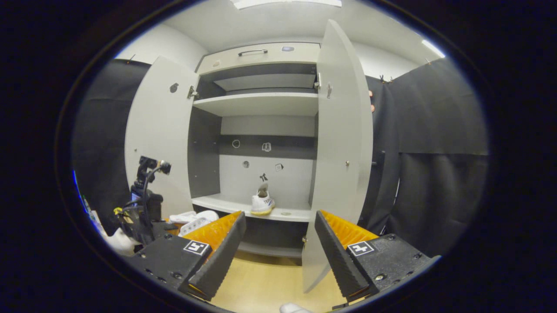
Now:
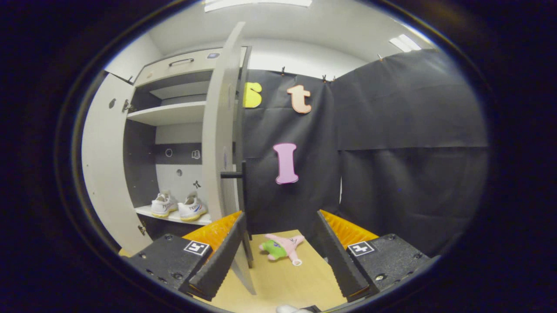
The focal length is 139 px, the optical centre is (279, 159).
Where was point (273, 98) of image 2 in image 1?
hidden
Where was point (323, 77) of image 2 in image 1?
[381, 77]
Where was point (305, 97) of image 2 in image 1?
[370, 97]
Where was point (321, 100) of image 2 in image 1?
[382, 100]
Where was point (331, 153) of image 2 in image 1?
[392, 155]
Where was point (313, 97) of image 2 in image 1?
[375, 97]
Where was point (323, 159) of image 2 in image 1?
[385, 161]
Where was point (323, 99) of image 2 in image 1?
[385, 100]
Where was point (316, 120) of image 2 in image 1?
[379, 120]
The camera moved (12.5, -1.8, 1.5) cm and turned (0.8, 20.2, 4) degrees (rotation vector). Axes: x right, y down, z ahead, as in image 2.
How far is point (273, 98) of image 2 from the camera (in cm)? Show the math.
Same point in image 1: hidden, so can't triangulate
Depth ~ 98.0 cm
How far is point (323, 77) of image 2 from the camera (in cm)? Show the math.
Same point in image 1: (381, 77)
Lens distortion: too large to triangulate
Depth ~ 104.2 cm
